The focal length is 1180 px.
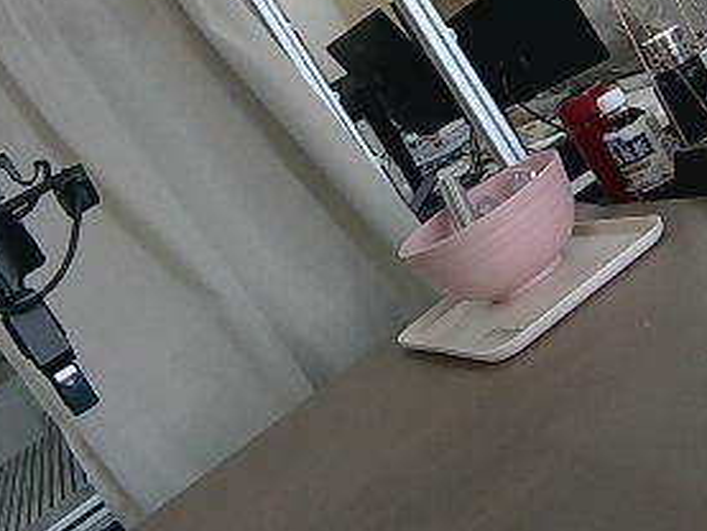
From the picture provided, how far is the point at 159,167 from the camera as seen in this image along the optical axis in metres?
1.947

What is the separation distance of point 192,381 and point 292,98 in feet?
1.577

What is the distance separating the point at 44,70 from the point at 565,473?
1.376m

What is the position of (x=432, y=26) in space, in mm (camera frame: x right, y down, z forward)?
(93, -285, 1389)

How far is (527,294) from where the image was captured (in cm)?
116.9

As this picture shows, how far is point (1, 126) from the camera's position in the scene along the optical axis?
191.3 cm

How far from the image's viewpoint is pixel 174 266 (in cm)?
194.0

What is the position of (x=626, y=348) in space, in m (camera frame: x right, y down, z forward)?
(0.205, 0.063, 0.881)

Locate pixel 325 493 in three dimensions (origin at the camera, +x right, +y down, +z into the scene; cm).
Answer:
(-2.2, 19.2, 102.7)

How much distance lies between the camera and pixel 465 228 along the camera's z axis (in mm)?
1141

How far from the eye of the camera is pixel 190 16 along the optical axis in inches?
76.68

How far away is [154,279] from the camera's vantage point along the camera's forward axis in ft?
6.375

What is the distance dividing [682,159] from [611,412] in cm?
41.3

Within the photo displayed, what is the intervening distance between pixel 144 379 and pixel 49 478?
0.479 m

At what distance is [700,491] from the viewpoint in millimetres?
625

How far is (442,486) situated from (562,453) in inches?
4.62

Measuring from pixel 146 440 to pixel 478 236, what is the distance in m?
0.944

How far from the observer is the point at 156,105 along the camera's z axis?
1.953m
